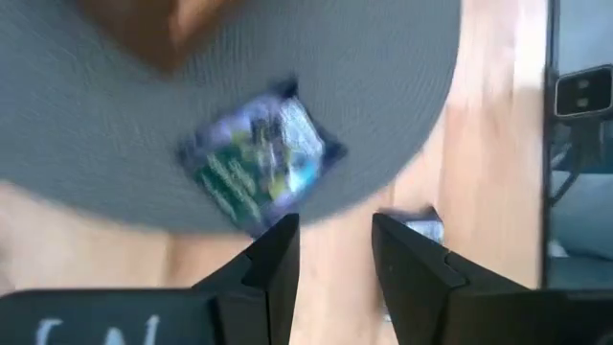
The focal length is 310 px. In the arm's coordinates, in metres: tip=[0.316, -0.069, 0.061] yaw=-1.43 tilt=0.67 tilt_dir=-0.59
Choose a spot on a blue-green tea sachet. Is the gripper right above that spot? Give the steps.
Blue-green tea sachet: at (259, 165)
Going straight down, the gripper lands at: (268, 224)
Error right in the picture ~ -0.010 m
Error up in the picture ~ 0.031 m
Picture right, in the arm's axes = (cos(yaw), sin(yaw)) = (cos(-1.43), sin(-1.43)) = (0.140, -0.990)
Picture up, in the arm's axes = (-sin(yaw), cos(yaw)) = (0.990, 0.140)
Move = error right * picture right + error up * picture up = -0.010 * (0.140, -0.990) + 0.031 * (0.990, 0.140) = (0.029, 0.014) m
Target = tip + move = (0.316, -0.069) + (0.029, 0.014) = (0.345, -0.055) m
Length of the move = sqrt(0.029**2 + 0.014**2) = 0.032 m
Lined up (within 0.02 m)? 0.032 >= 0.02, so no
